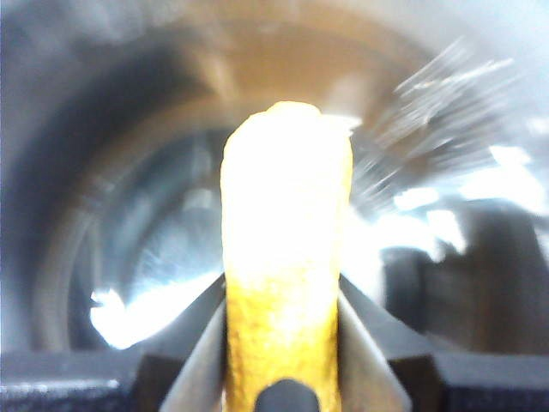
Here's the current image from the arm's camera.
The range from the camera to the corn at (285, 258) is 95mm.
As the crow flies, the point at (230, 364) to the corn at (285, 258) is 33mm.
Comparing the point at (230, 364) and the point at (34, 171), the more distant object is the point at (34, 171).
